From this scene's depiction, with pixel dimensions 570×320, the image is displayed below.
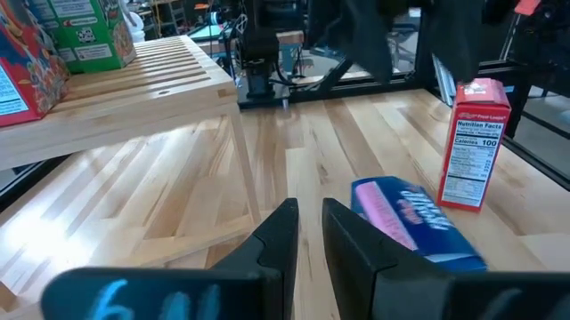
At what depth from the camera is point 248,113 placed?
24.08 inches

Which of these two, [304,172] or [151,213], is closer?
[151,213]

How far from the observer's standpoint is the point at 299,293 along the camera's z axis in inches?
9.82

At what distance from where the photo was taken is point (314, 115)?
57.1 cm

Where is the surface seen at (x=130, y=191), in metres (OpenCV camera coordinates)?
(-0.226, 0.042, 0.414)

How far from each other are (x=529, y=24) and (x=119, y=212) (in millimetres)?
822

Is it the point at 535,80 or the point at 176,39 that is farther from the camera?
the point at 535,80

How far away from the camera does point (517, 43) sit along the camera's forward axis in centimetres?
62.0

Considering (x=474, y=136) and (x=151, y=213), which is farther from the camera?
(x=151, y=213)

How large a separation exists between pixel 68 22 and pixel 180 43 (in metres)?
0.174

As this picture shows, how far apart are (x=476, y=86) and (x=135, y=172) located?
0.472m

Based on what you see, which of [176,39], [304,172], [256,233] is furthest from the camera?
[176,39]

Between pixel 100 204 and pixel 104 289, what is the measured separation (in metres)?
0.429

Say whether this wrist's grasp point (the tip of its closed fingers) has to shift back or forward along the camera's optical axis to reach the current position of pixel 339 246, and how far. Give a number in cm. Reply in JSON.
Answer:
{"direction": "back", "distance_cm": 2.7}

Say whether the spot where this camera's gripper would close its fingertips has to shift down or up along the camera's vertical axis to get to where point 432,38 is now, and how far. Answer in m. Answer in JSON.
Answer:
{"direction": "up", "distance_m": 0.096}

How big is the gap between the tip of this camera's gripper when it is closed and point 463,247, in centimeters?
7.2

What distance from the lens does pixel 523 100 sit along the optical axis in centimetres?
63.3

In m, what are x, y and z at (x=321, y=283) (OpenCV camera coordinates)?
(0.030, 0.107, 0.257)

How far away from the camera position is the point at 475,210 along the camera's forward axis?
0.997 ft

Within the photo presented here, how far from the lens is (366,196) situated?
6.31 inches

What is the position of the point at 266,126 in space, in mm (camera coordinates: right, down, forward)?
(-38, -68, 547)

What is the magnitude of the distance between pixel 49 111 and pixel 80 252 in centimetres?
17.8

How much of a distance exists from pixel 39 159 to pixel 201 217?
0.175m

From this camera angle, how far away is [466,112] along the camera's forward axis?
259mm

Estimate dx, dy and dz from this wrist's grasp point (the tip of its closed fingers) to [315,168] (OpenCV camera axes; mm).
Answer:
(31, -11, 302)

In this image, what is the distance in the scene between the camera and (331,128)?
51.4 centimetres

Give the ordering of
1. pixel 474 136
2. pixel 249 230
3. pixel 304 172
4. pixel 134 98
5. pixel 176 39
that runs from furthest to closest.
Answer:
1. pixel 176 39
2. pixel 304 172
3. pixel 249 230
4. pixel 474 136
5. pixel 134 98
